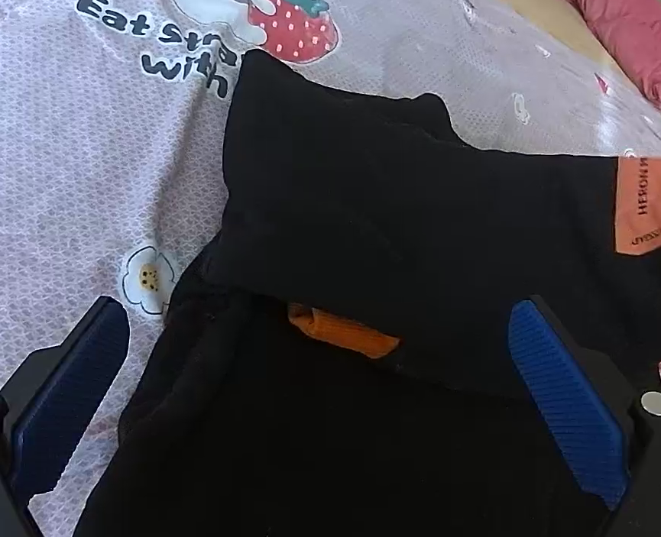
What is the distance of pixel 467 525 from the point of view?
0.21 m

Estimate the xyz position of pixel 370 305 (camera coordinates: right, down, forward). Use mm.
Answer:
(18, 17, 212)

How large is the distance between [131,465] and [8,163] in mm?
154

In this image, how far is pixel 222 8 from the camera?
0.30m

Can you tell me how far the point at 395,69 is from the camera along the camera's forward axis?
0.38 m

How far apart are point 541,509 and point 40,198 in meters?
0.31

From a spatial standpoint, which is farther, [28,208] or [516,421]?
[516,421]

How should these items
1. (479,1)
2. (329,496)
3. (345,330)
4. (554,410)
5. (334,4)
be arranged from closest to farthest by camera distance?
(554,410)
(329,496)
(345,330)
(334,4)
(479,1)

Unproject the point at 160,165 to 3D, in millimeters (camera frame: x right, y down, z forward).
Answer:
(-88, -51, 226)

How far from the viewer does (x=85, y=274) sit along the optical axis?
0.18 meters

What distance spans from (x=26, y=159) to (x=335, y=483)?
208 millimetres

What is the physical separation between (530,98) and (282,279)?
0.41 meters

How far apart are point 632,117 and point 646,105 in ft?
0.58

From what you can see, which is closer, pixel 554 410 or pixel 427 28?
pixel 554 410

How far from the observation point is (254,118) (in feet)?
0.80

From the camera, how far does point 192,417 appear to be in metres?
0.17

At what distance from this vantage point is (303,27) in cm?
34.8

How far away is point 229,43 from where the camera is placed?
0.29 meters

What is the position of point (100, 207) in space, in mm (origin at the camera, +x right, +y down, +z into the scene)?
(-110, -26, 205)

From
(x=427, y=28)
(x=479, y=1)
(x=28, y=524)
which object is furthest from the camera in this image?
(x=479, y=1)

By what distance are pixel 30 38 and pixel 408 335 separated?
0.894ft

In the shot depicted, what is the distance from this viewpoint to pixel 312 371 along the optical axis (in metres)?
0.21
